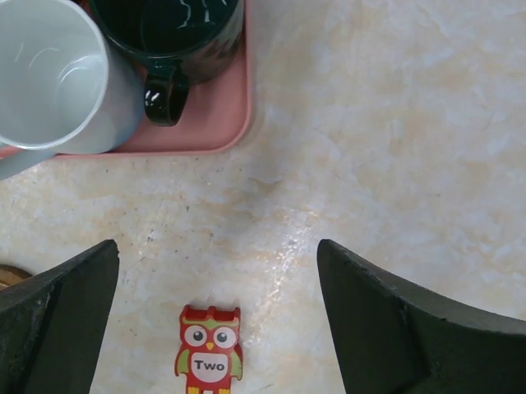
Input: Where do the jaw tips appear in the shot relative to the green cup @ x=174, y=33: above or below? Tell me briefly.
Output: In the shot, the jaw tips are below the green cup @ x=174, y=33.
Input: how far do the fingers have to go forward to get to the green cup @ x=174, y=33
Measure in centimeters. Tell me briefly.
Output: Looking down the gripper's axis, the fingertips are behind the green cup @ x=174, y=33 by 19.5 cm.
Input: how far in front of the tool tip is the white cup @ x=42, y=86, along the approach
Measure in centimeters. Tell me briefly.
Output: Along the tool axis, the white cup @ x=42, y=86 sits beyond the tool tip by 14.2 cm.
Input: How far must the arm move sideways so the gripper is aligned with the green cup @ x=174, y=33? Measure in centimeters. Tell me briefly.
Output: Measured left/right from the fingertips, the green cup @ x=174, y=33 sits 3.6 cm to the left.
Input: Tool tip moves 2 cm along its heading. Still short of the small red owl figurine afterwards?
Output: no
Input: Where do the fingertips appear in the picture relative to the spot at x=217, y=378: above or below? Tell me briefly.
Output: The fingertips appear above the spot at x=217, y=378 in the picture.
